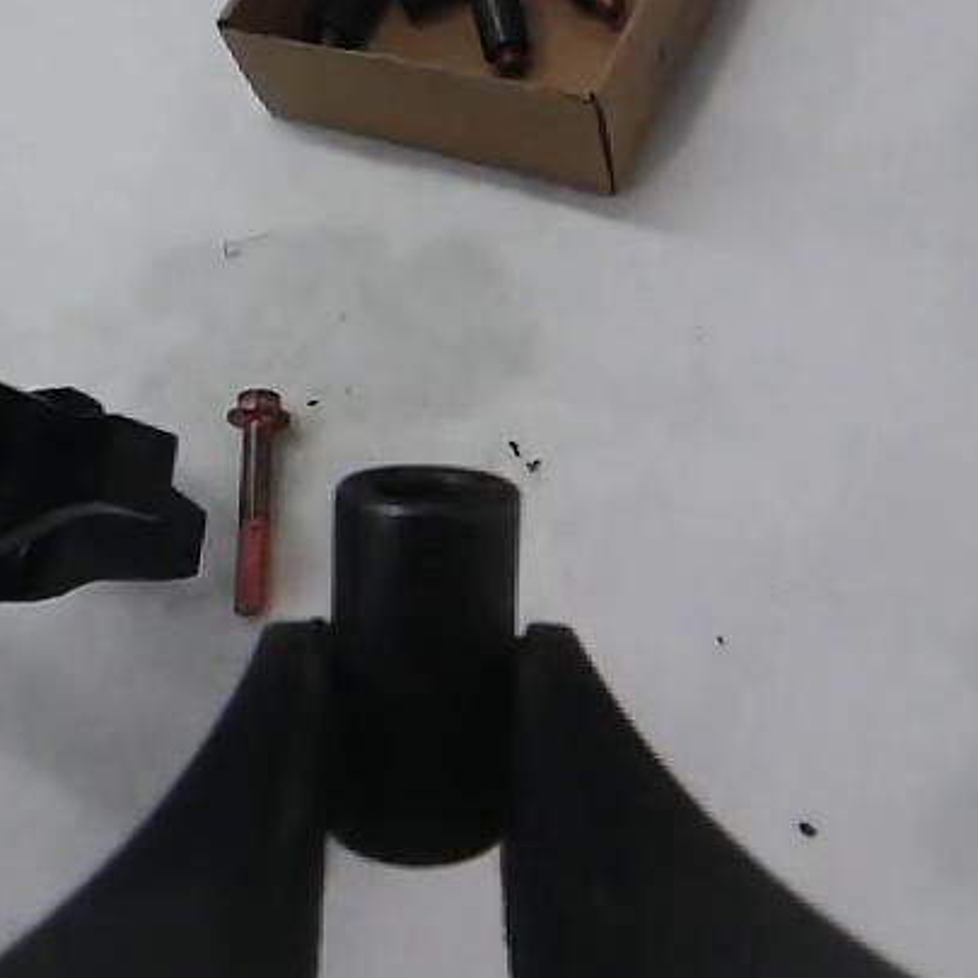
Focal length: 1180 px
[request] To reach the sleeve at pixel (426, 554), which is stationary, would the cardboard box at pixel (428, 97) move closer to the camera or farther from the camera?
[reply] closer
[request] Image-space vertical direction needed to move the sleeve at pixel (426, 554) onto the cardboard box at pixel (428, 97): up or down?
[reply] up
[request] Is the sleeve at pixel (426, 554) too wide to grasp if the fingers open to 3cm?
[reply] no
